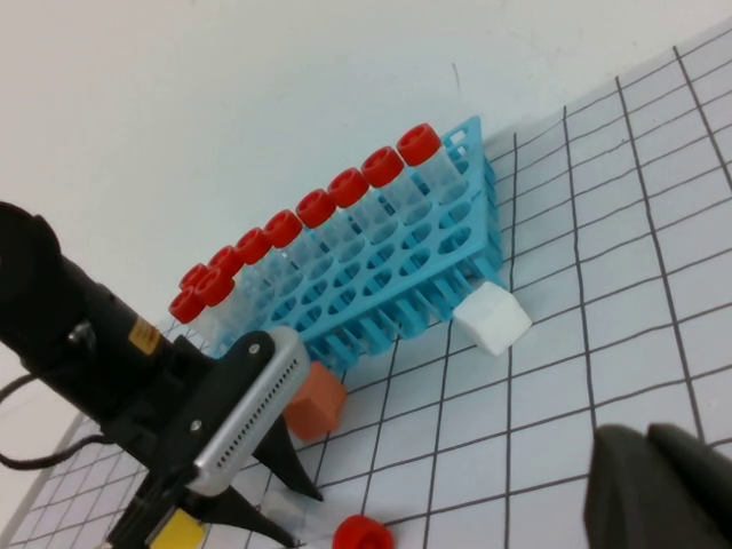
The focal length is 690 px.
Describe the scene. A blue rack holding red-capped clear tubes stands on a white surface with a black grid, in front of a plain pale wall. A black and silver robot gripper reaches in from the left, near another red-capped tube lying low over the table. Orange, white and yellow blocks are also on the surface.
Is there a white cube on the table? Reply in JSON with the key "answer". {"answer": "yes"}
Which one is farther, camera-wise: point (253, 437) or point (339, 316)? Point (339, 316)
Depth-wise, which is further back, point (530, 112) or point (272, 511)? Point (530, 112)
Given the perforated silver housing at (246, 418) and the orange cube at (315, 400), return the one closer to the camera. The perforated silver housing
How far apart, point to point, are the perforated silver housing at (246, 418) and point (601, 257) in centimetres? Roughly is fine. Approx. 23 centimeters
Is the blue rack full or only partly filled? The blue rack is only partly filled, with many empty holes.
